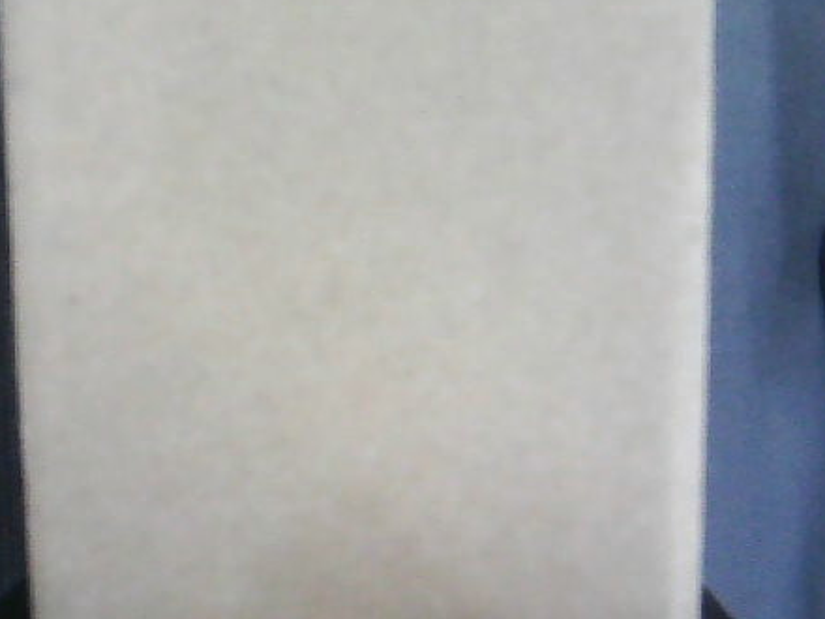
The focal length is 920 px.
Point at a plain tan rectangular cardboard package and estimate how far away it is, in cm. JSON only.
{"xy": [360, 207], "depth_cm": 7.2}
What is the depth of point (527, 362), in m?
0.07
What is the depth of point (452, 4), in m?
0.07
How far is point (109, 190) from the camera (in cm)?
7.2
